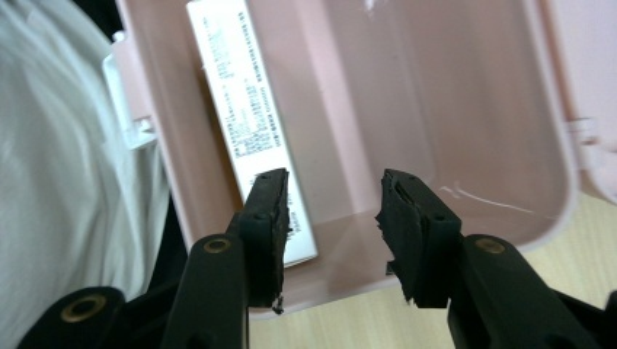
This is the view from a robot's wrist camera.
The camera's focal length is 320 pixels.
What distance is the carton at 251,124 from the camera at in cm? Just the number. -> 16
Please compute the straight-line distance between the spot at pixel 335,194 and the carton at 251,124. In cm, please. Just the number. -> 12
For this image, determine the depth of the spot at pixel 572,179. In cm, please. Just the number. -> 12
What's the z-distance of the spot at pixel 576,162 from the camera in cm? Just the number. -> 12
which is nearer, the spot at pixel 374,288 or the spot at pixel 464,245 -> spot at pixel 464,245
Looking at this photo, what's the depth of the spot at pixel 191,121 in cm? Just the number. -> 15
Camera-to-spot at pixel 264,50 range in cm? Just the number. -> 25
